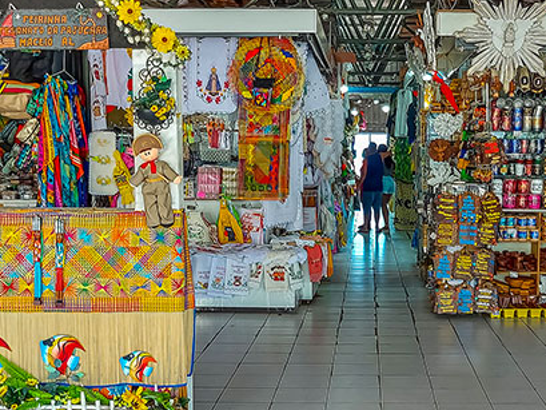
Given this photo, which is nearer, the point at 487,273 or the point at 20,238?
the point at 20,238

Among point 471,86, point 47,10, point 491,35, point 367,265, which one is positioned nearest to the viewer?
point 47,10

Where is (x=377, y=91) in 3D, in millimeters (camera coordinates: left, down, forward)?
(-2940, -3206, 20536)

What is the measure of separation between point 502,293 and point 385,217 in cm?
802

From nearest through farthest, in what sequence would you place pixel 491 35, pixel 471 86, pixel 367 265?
pixel 491 35 < pixel 471 86 < pixel 367 265

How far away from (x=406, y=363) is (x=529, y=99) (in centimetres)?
332

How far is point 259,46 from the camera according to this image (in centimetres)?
768

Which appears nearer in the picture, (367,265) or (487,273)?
(487,273)

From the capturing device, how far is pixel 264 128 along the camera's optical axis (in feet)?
26.8

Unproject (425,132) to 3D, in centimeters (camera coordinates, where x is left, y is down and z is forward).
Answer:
(-205, -97, 972)

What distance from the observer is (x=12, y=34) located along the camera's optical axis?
4572 mm

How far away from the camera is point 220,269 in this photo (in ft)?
26.5

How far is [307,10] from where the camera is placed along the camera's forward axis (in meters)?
7.38

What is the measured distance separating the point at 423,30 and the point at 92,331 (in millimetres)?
5236

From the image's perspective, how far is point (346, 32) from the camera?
15274 millimetres

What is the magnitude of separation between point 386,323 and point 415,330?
41 cm

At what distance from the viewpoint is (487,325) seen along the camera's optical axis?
7.36 m

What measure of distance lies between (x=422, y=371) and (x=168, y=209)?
2.60m

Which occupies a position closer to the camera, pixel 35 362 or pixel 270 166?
pixel 35 362

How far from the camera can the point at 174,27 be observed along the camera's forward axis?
24.3 ft

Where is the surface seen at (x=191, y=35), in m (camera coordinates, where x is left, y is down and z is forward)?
(0.82, -1.73, 7.60)

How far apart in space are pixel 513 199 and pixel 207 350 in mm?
3594

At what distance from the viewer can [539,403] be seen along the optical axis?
4914 millimetres
